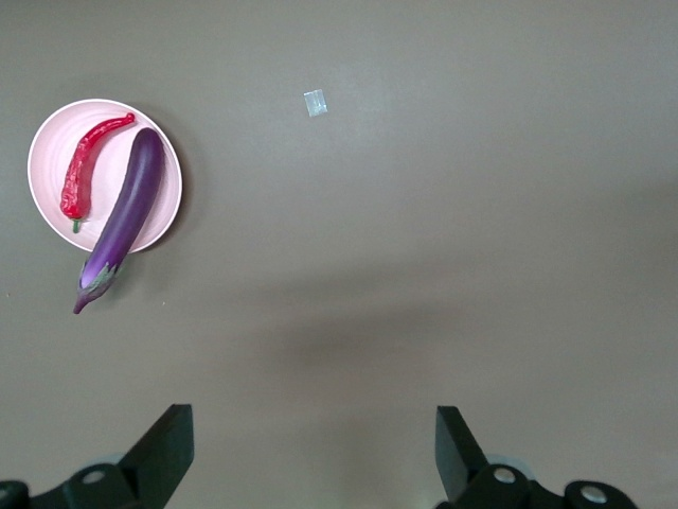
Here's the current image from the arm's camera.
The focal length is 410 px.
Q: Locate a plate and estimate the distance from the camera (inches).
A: (52,133), 20.8 inches
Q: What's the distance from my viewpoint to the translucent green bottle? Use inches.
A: No translucent green bottle in view, so I can't say.
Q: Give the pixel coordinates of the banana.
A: I can't see the banana here.
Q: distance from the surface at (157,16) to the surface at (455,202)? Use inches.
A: Around 17.6 inches
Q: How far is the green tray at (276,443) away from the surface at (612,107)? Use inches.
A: I can't find the green tray in this picture.
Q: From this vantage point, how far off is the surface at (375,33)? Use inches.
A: Around 20.1 inches
